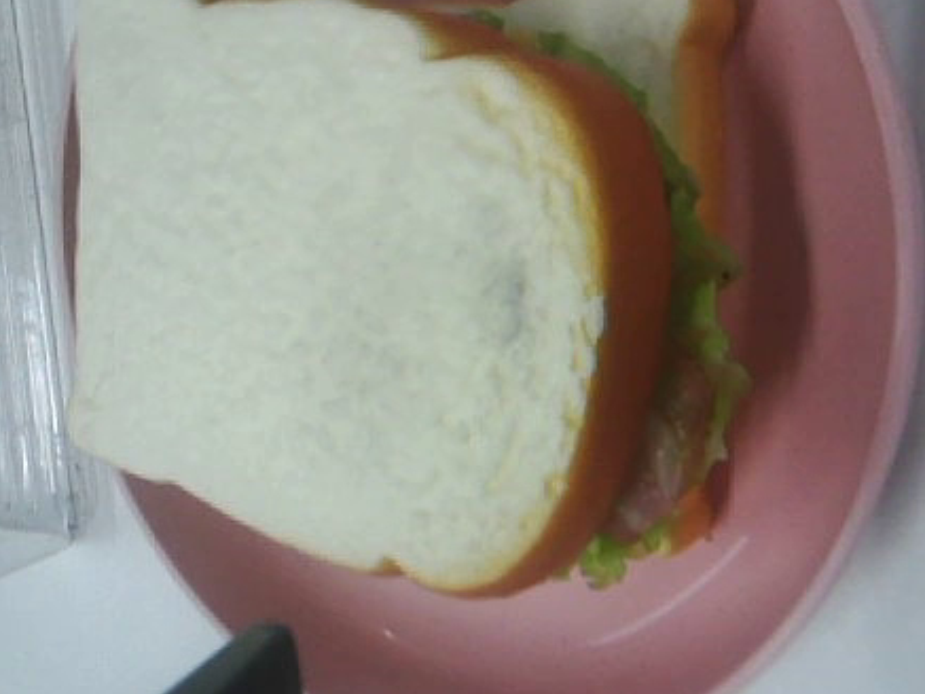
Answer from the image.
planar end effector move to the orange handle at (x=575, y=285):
Not in view.
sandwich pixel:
(x=329, y=280)
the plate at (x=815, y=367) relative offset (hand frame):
4.1 cm right, 0.9 cm up, 8.5 cm forward.
